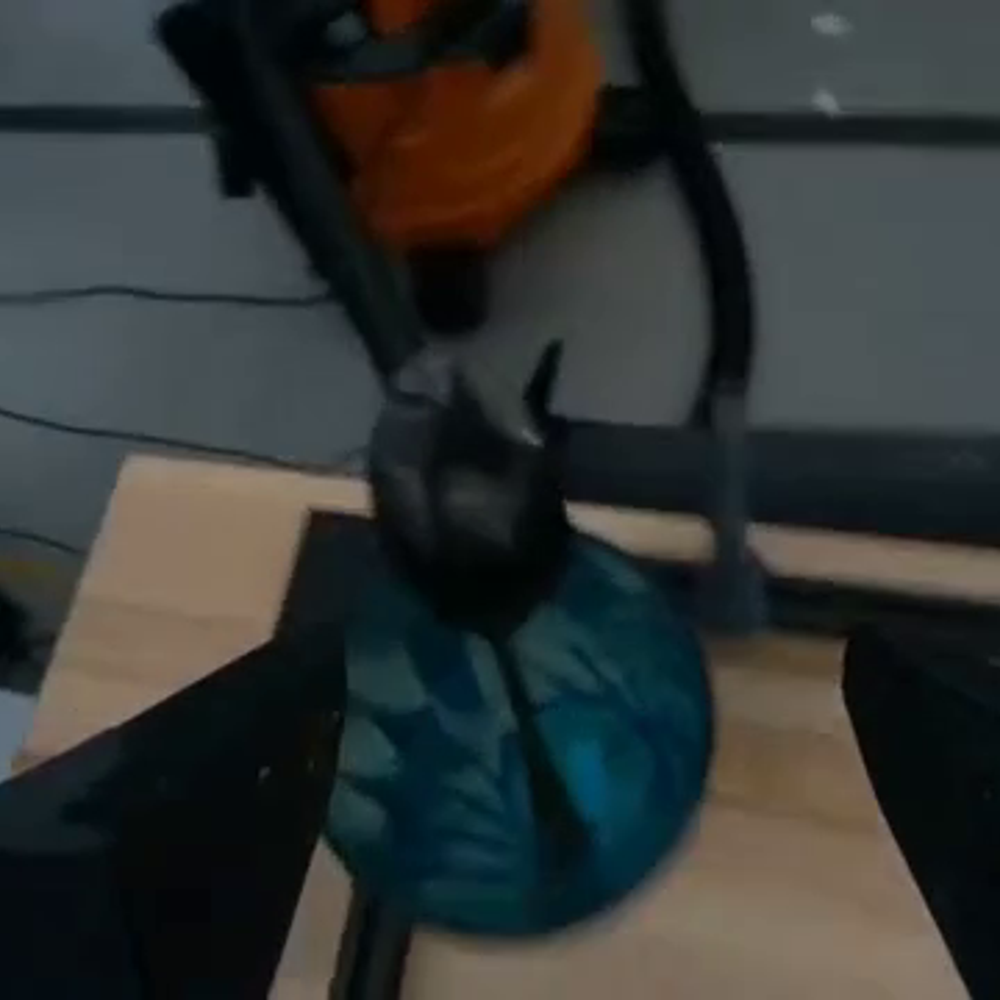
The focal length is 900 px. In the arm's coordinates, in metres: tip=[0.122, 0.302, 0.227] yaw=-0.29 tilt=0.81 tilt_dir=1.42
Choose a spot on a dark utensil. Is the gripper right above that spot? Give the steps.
Dark utensil: pixel (470, 501)
Going straight down, the gripper lands at: (642, 782)
Offset right in the picture ~ -0.031 m
Offset up in the picture ~ 0.051 m
Picture right, in the arm's axes = (cos(yaw), sin(yaw)) = (cos(-0.29), sin(-0.29)) = (0.958, -0.286)
Picture up, in the arm's axes = (-sin(yaw), cos(yaw)) = (0.286, 0.958)
Move = offset right * picture right + offset up * picture up = -0.031 * (0.958, -0.286) + 0.051 * (0.286, 0.958) = (-0.015, 0.058) m
New position = tip + move = (0.122, 0.302) + (-0.015, 0.058) = (0.107, 0.360) m
Length of the move = sqrt((-0.015)**2 + 0.058**2) = 0.060 m
Lined up (within 0.02 m)? 0.060 >= 0.02, so no
